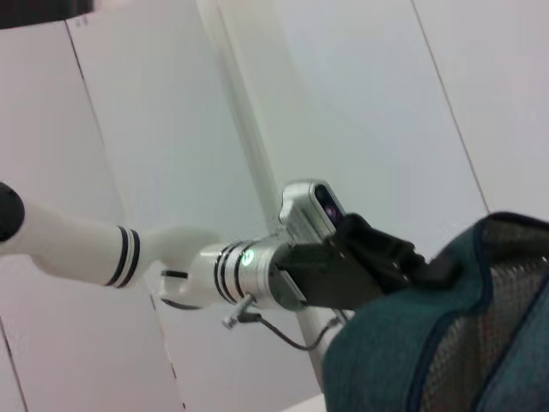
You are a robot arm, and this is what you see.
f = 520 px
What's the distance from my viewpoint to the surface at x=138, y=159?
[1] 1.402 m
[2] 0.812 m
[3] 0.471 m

[1]

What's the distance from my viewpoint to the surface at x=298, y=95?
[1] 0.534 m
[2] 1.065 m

[2]

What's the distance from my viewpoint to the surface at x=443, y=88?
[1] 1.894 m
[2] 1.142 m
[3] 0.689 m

[3]

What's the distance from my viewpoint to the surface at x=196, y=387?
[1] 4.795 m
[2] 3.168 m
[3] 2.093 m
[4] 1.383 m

[4]

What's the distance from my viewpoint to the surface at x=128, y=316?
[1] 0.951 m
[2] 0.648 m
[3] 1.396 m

[3]

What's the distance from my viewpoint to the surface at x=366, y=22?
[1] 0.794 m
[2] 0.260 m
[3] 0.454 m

[1]

